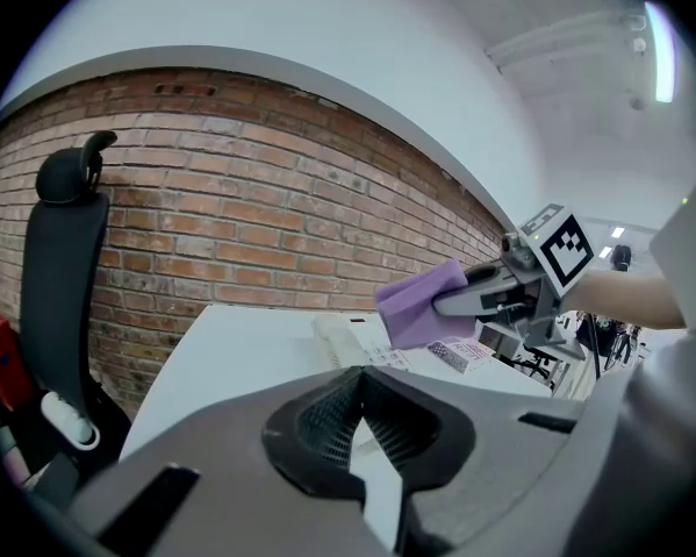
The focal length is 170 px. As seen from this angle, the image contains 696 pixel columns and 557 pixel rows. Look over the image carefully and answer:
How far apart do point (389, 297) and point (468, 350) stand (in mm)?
365

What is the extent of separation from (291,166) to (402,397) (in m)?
0.58

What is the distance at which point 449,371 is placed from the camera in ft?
1.15

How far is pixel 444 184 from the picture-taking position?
72.4 cm

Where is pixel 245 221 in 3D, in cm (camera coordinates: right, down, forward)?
(-28.8, -16.0, 44.7)

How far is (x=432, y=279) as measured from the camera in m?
0.20

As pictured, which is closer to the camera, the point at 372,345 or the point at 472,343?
the point at 372,345

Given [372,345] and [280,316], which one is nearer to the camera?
[372,345]

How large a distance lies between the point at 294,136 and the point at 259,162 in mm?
133

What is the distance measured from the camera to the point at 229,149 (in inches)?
14.90

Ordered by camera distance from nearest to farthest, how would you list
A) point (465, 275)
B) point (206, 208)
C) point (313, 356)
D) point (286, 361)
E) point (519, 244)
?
1. point (519, 244)
2. point (465, 275)
3. point (286, 361)
4. point (313, 356)
5. point (206, 208)

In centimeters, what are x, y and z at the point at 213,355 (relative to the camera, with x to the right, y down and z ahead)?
(-24.7, 13.8, 26.3)

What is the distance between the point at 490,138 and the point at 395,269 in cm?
91.5

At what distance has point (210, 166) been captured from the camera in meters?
0.37

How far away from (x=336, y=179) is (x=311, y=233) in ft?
0.63

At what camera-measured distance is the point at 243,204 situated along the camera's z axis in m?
0.43

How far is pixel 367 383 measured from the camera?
0.10m

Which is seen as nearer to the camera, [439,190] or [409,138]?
[409,138]

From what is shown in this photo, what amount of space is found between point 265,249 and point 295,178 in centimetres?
22.8

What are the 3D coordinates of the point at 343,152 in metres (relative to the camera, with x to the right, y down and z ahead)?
(-0.020, -0.416, 0.512)

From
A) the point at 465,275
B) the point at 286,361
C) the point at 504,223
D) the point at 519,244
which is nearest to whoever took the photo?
the point at 519,244

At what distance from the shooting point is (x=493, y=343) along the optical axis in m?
1.50

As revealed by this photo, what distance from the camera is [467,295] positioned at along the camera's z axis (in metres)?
0.17
